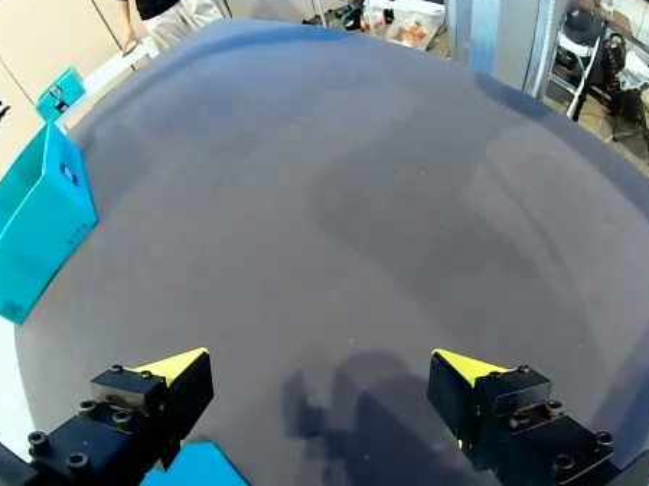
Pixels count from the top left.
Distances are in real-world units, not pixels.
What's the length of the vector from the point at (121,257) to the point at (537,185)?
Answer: About 56.1 cm
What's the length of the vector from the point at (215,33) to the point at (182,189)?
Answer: About 69.7 cm
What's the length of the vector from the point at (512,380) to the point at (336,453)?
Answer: About 20.8 cm
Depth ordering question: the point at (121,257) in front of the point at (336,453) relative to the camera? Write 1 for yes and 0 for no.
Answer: 0
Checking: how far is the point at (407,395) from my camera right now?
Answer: About 23.1 cm
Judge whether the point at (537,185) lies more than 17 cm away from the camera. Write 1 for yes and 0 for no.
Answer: 1
